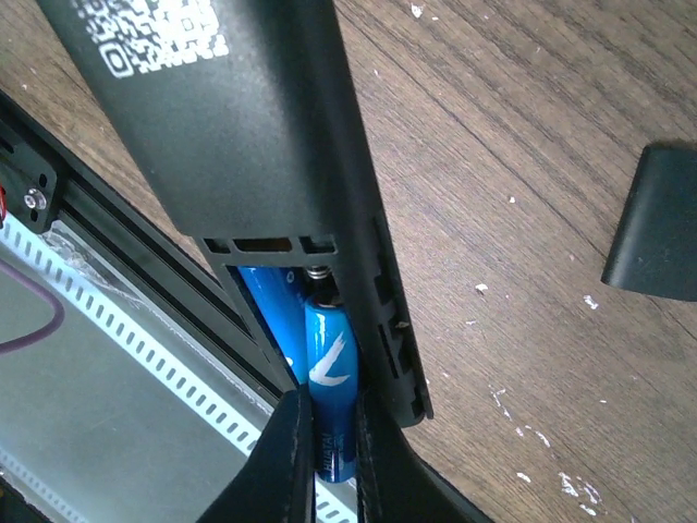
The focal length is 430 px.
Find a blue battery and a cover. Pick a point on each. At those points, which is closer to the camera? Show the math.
Blue battery: pixel (329, 398), depth ≈ 8.6 cm
Cover: pixel (656, 223), depth ≈ 17.7 cm
Depths: 8.6 < 17.7
Answer: blue battery
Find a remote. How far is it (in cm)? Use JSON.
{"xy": [252, 121], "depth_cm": 5.3}
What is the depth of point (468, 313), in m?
0.234
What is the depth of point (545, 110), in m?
0.182
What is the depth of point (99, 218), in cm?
30.2
